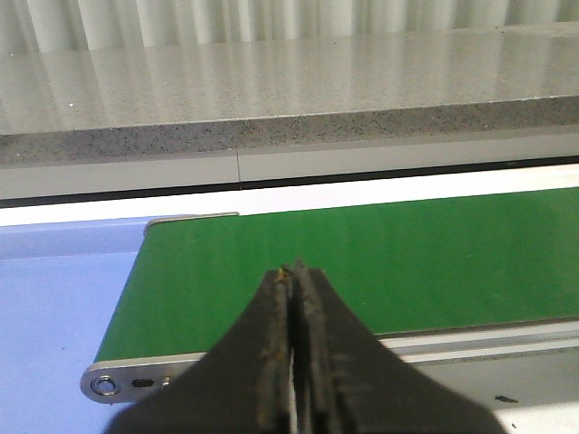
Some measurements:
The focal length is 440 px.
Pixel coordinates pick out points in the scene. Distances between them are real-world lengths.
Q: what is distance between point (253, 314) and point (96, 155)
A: approximately 0.501 metres
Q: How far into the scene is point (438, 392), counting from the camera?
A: approximately 0.064 metres
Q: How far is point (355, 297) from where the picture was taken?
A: approximately 0.278 metres
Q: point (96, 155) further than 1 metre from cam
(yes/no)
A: no
